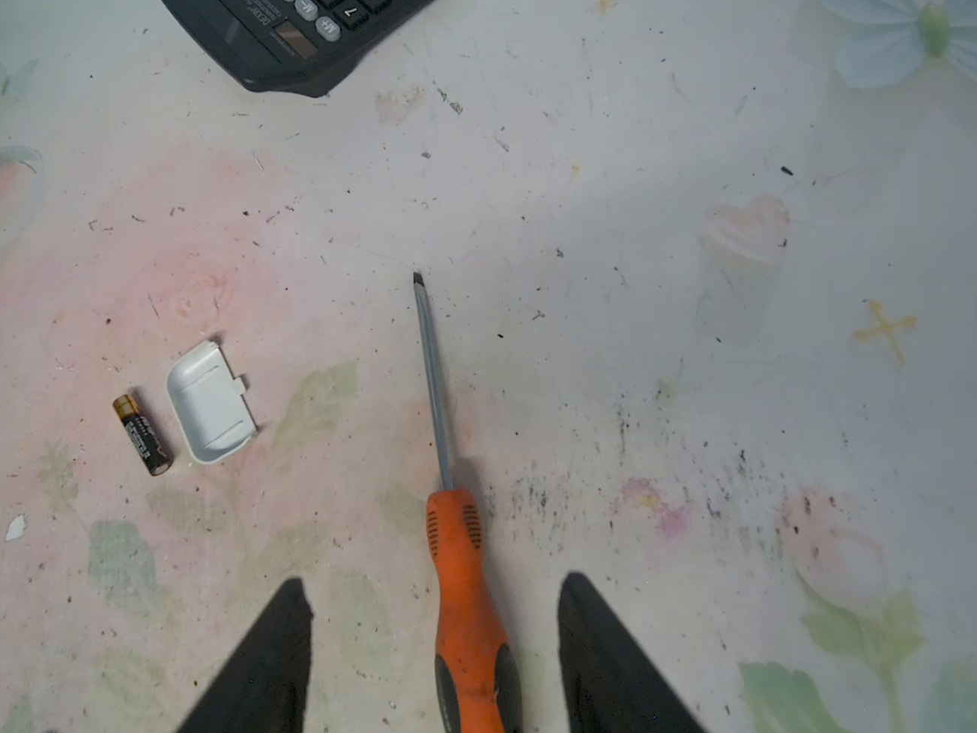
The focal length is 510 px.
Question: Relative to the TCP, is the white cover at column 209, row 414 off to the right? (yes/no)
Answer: No

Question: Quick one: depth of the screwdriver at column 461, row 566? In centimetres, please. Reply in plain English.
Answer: In this image, the depth of the screwdriver at column 461, row 566 is roughly 20.1 cm.

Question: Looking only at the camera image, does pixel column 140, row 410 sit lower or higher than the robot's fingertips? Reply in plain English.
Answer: Pixel column 140, row 410 is higher in the camera image.

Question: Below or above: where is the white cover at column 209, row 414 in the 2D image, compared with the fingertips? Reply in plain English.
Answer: In the 2D image, the white cover at column 209, row 414 is above the fingertips.

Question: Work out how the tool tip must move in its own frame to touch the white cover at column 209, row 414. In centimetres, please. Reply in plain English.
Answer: The hand-frame displacement from the fingertips to the white cover at column 209, row 414 is 10.8 cm left, 7.2 cm down and 14.8 cm forward.

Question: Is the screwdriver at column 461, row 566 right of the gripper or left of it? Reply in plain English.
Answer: Horizontally, the screwdriver at column 461, row 566 is offset from the gripper to the right.

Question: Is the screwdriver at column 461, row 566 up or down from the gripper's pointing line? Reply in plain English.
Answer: To aim directly at the screwdriver at column 461, row 566, the end effector must shift, in its own frame, down.

